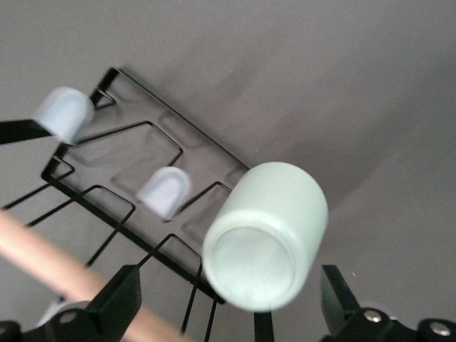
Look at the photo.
<question>The mint green cup length in millimeters?</question>
<answer>roughly 90 mm</answer>
<question>Width of the mint green cup please. Give it in millimeters.</question>
<answer>roughly 57 mm</answer>
<question>Tell me the distance from the camera to the mint green cup. Give it in millimeters.</question>
<answer>roughly 155 mm</answer>
